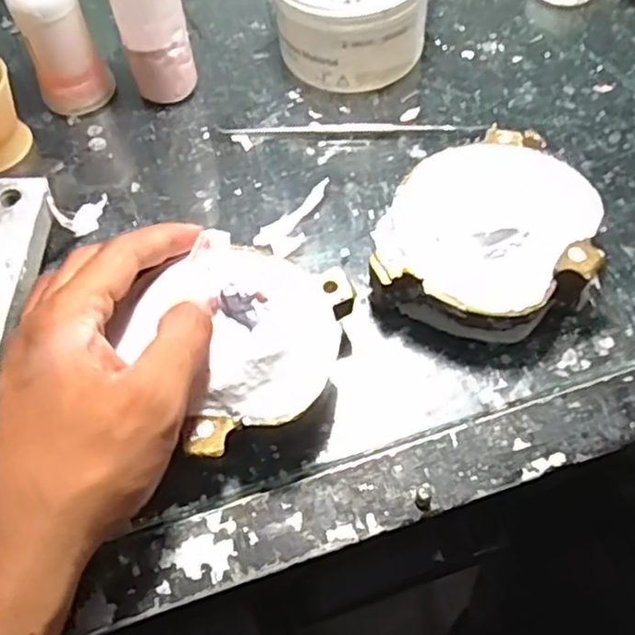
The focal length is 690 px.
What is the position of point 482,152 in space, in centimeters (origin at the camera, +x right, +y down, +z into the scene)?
(8.4, -8.4, 35.2)

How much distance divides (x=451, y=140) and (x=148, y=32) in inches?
7.11

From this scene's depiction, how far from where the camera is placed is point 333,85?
16.30 inches

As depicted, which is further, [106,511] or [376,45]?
[376,45]

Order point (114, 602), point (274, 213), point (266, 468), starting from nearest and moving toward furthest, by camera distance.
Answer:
1. point (114, 602)
2. point (266, 468)
3. point (274, 213)

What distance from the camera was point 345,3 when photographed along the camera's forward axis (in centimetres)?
37.9

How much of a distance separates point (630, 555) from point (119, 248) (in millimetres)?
428

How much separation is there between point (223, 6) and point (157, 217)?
191mm

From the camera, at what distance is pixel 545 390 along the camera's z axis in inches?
12.39

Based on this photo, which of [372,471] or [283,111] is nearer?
[372,471]

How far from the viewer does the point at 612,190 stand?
375 millimetres

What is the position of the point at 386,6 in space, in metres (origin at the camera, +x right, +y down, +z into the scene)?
(0.038, -0.170, 0.377)

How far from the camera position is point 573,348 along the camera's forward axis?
1.059 ft

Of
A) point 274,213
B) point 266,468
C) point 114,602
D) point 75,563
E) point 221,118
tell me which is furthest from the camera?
point 221,118

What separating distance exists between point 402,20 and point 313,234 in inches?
5.28

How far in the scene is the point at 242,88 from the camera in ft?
1.404

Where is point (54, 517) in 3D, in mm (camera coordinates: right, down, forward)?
(-87, 66, 227)

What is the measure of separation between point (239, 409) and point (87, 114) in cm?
24.0

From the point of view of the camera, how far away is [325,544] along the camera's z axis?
28.1cm

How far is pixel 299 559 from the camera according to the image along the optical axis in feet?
0.916

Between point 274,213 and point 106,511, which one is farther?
point 274,213

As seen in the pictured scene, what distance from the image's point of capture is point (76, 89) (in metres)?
0.406

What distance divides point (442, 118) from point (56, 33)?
0.729ft
